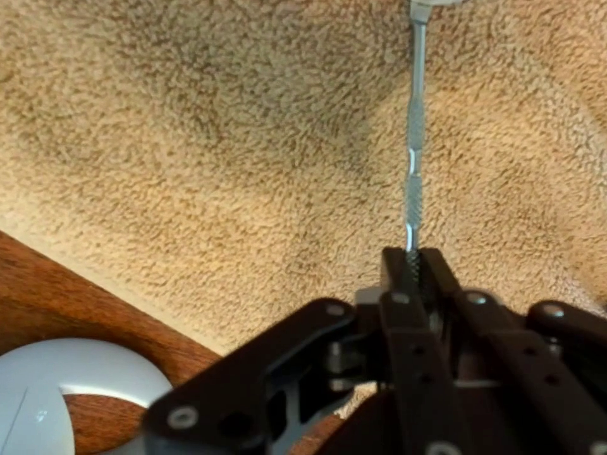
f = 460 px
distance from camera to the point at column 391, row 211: 20.8 centimetres
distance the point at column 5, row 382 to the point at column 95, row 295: 4.4 centimetres
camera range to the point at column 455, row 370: 12.3 centimetres
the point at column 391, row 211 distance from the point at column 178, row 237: 9.2 centimetres
